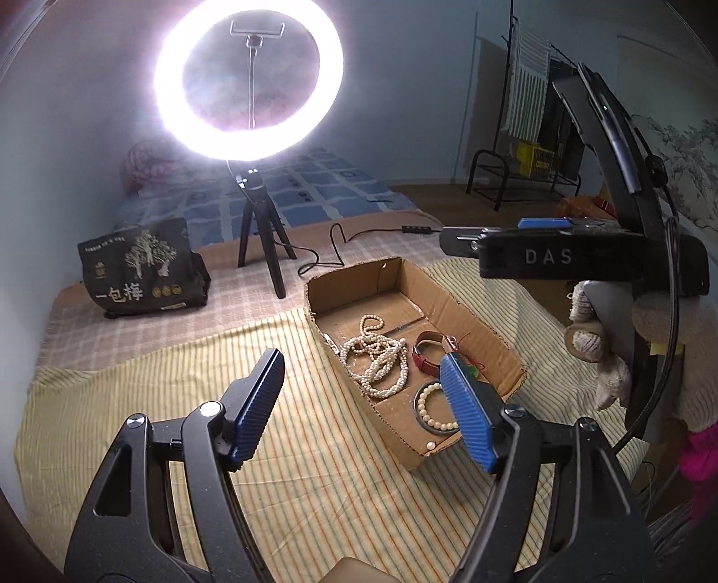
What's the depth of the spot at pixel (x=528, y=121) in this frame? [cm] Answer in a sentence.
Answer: In camera coordinates, the spot at pixel (x=528, y=121) has a depth of 153.0cm.
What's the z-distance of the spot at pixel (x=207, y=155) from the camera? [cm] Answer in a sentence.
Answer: Relative to the camera, the spot at pixel (x=207, y=155) sits at a depth of 30.6cm.
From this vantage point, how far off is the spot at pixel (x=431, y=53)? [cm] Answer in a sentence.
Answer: The z-distance from the camera to the spot at pixel (x=431, y=53) is 138.5cm.
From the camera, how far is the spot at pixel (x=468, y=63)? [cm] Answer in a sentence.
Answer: From the viewpoint of this photo, the spot at pixel (x=468, y=63) is 150.0cm away.
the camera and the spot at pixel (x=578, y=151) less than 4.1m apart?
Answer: Yes
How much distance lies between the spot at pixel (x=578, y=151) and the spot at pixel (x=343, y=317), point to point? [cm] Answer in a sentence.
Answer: The segment joining the spot at pixel (x=578, y=151) and the spot at pixel (x=343, y=317) has a length of 267.3cm.
